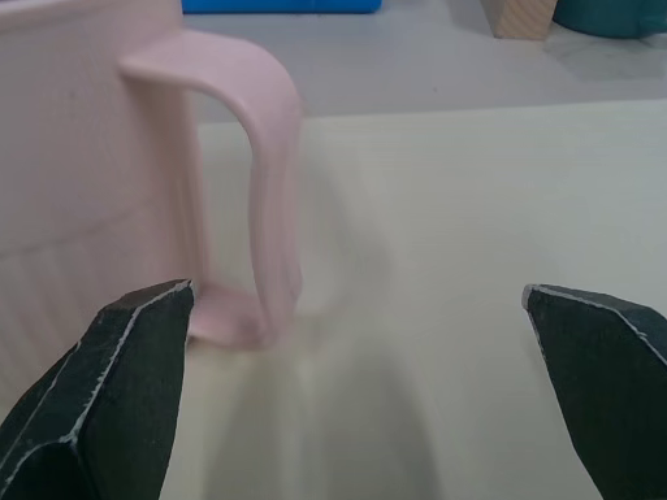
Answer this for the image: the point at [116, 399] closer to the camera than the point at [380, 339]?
Yes.
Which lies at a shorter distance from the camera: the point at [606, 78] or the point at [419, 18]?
The point at [606, 78].
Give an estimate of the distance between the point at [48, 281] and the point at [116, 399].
Approximately 5.6cm.
